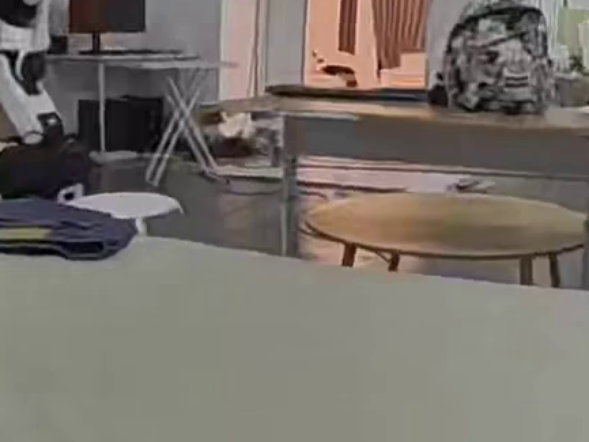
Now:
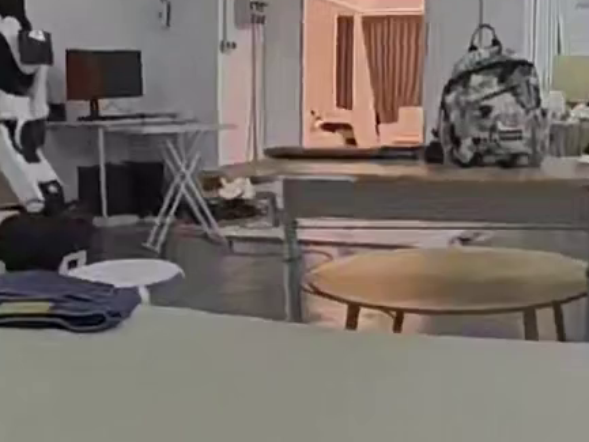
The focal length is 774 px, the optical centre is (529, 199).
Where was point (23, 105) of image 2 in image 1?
[25, 36]
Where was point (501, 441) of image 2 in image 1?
[496, 384]
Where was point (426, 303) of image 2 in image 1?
[422, 246]
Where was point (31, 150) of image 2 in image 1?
[32, 82]
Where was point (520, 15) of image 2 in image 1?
out of view
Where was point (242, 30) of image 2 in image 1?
out of view
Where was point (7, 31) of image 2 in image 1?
out of view
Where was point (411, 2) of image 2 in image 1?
out of view
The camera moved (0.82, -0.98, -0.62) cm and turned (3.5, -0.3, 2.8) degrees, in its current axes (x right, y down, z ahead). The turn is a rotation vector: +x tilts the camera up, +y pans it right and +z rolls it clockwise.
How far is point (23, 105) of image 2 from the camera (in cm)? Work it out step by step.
In image 1: (25, 36)
Lens distortion: too large to triangulate
Depth ≈ 325.5 cm
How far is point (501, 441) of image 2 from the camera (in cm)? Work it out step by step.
In image 1: (496, 384)
Lens distortion: too large to triangulate
Depth ≈ 69.9 cm
